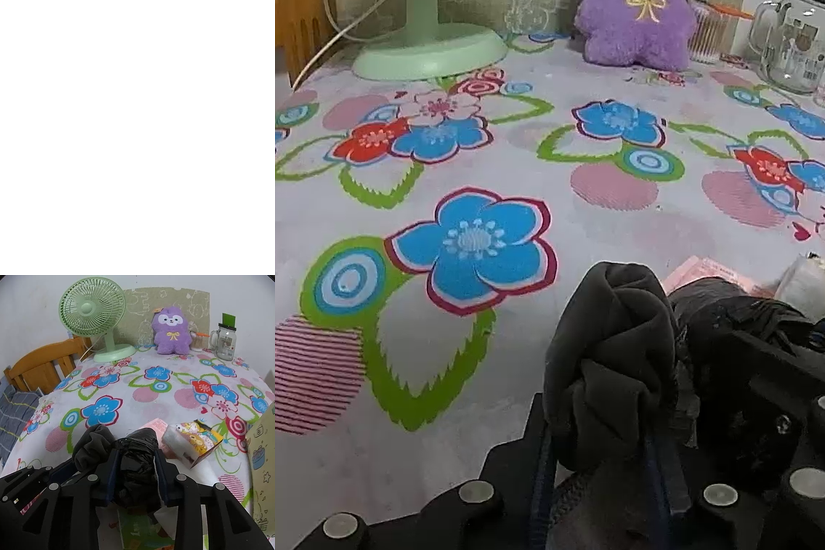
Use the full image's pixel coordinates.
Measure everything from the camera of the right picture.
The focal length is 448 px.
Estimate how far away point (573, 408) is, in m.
0.104
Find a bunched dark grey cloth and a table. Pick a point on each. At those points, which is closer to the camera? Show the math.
Bunched dark grey cloth: pixel (614, 360), depth ~ 10.9 cm
Table: pixel (458, 439), depth ~ 14.6 cm
Comparison: 10.9 < 14.6
Closer to the camera: bunched dark grey cloth
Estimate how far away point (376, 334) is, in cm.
17.1
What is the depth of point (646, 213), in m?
0.249
